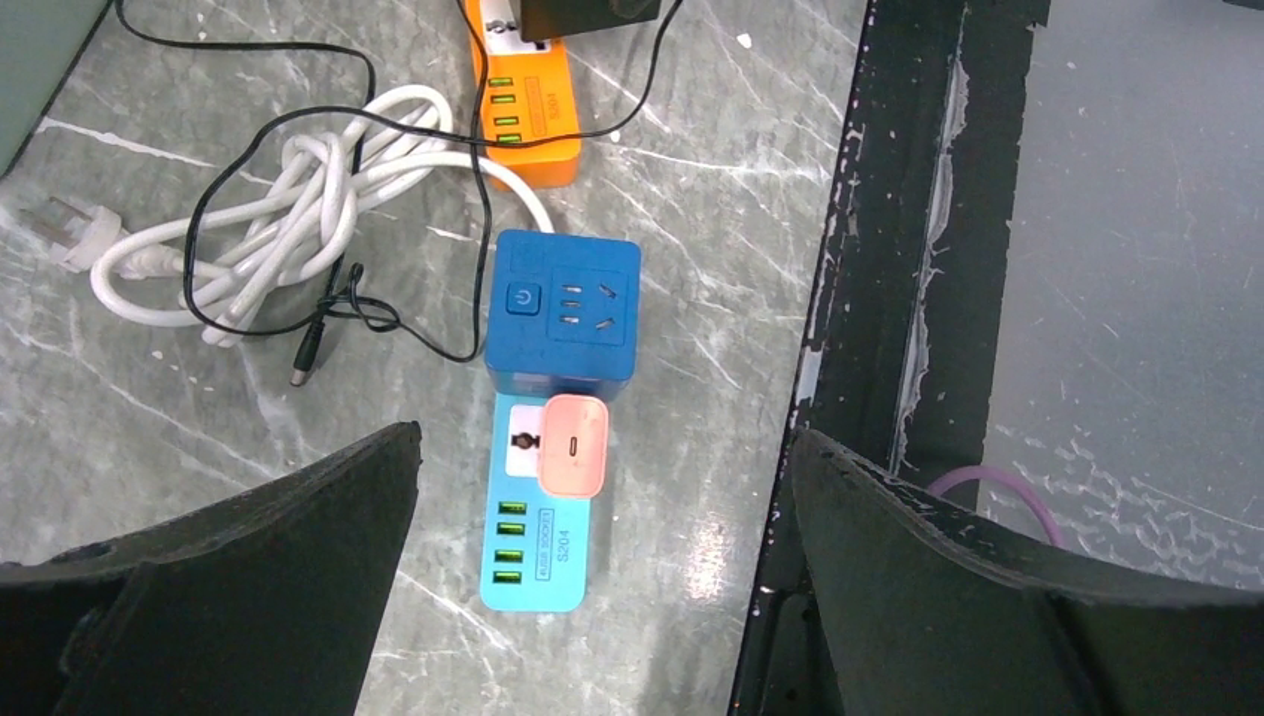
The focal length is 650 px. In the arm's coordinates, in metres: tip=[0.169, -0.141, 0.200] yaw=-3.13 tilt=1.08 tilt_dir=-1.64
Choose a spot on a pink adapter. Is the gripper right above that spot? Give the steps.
Pink adapter: at (576, 445)
Going straight down, the gripper lands at: (575, 456)
Offset right in the picture ~ 0.000 m
Offset up in the picture ~ 0.004 m
Picture right, in the arm's axes = (cos(yaw), sin(yaw)) = (cos(-3.13), sin(-3.13)) = (-1.000, -0.012)
Picture up, in the arm's axes = (-sin(yaw), cos(yaw)) = (0.012, -1.000)
Move = offset right * picture right + offset up * picture up = 0.000 * (-1.000, -0.012) + 0.004 * (0.012, -1.000) = (0.000, -0.004) m
Target = tip + move = (0.169, -0.141) + (0.000, -0.004) = (0.169, -0.145) m
Length of the move = sqrt(0.000**2 + (-0.004)**2) = 0.004 m
Lined up (within 0.02 m)? 0.004 < 0.02, so yes
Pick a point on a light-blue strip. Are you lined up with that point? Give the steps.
Light-blue strip: at (540, 567)
Going straight down, the gripper lands at: (575, 456)
Offset right in the picture ~ -0.013 m
Offset up in the picture ~ -0.050 m
Picture right, in the arm's axes = (cos(yaw), sin(yaw)) = (cos(-3.13), sin(-3.13)) = (-1.000, -0.012)
Picture up, in the arm's axes = (-sin(yaw), cos(yaw)) = (0.012, -1.000)
Move = offset right * picture right + offset up * picture up = -0.013 * (-1.000, -0.012) + (-0.050) * (0.012, -1.000) = (0.012, 0.050) m
Target = tip + move = (0.169, -0.141) + (0.012, 0.050) = (0.181, -0.091) m
Length of the move = sqrt(0.012**2 + 0.050**2) = 0.051 m
Lined up (within 0.02 m)? 0.051 >= 0.02, so no
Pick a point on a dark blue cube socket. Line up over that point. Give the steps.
Dark blue cube socket: at (565, 313)
Going straight down, the gripper lands at: (575, 456)
Offset right in the picture ~ -0.006 m
Offset up in the picture ~ 0.055 m
Picture right, in the arm's axes = (cos(yaw), sin(yaw)) = (cos(-3.13), sin(-3.13)) = (-1.000, -0.012)
Picture up, in the arm's axes = (-sin(yaw), cos(yaw)) = (0.012, -1.000)
Move = offset right * picture right + offset up * picture up = -0.006 * (-1.000, -0.012) + 0.055 * (0.012, -1.000) = (0.007, -0.055) m
Target = tip + move = (0.169, -0.141) + (0.007, -0.055) = (0.176, -0.196) m
Length of the move = sqrt(0.007**2 + (-0.055)**2) = 0.055 m
Lined up before moving (within 0.02 m)? 0.055 >= 0.02, so no
